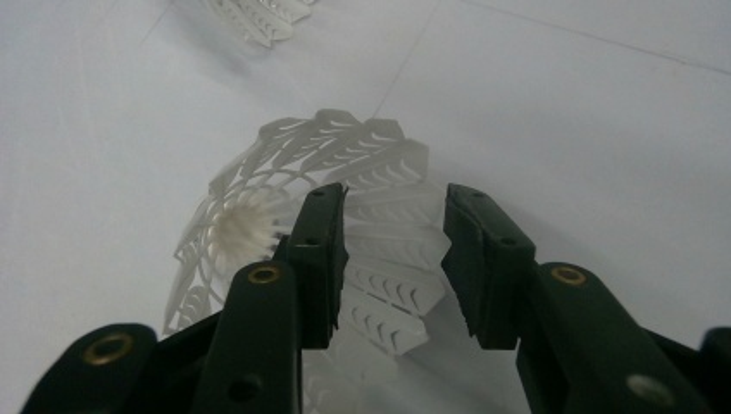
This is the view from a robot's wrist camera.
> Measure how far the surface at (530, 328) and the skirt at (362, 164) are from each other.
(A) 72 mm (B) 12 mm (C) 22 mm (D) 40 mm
(A) 72 mm
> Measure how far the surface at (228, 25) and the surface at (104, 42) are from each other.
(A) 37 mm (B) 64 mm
(B) 64 mm
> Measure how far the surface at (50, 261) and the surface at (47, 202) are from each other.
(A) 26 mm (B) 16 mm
(A) 26 mm
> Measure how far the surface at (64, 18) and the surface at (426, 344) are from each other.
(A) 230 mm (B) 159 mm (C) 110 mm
(A) 230 mm
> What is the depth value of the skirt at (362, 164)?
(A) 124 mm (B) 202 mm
(A) 124 mm
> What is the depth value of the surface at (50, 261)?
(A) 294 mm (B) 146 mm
(B) 146 mm
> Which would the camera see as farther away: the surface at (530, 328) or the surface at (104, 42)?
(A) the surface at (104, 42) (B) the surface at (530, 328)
(A) the surface at (104, 42)
